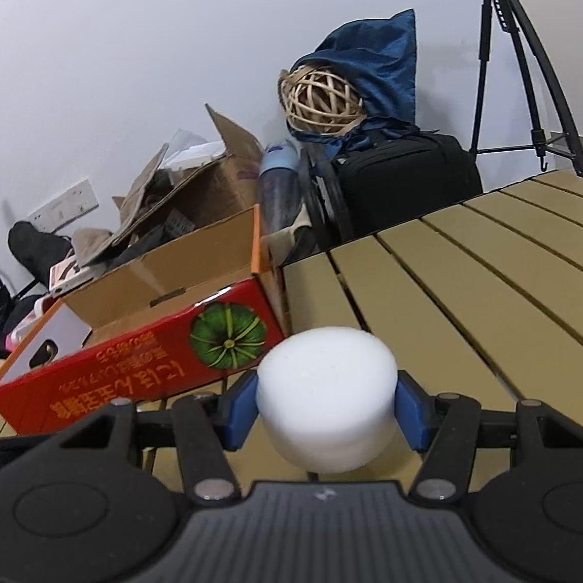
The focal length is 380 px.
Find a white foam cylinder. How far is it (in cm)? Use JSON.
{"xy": [326, 411], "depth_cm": 11.4}
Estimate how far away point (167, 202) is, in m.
0.565
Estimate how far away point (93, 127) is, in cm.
82.3
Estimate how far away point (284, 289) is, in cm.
39.1
